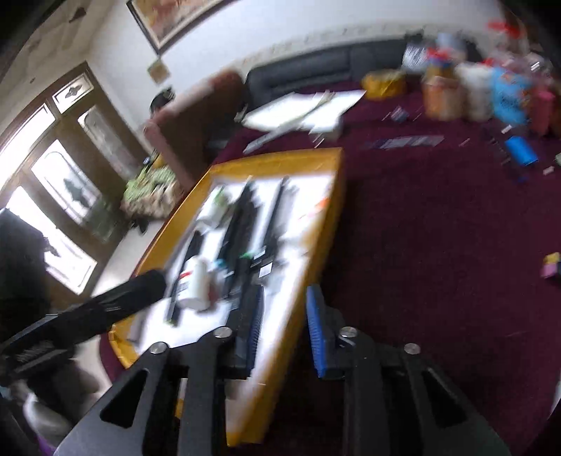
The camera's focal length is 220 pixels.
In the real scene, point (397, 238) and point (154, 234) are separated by 235 centimeters, point to point.
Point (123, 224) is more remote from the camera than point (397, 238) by 229 centimeters.
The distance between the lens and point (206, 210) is 29 centimeters.
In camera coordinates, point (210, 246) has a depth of 28 centimeters.
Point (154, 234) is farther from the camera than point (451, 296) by 188 centimeters.
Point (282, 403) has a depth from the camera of 14 centimeters.
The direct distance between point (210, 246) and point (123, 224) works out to 310 centimeters.
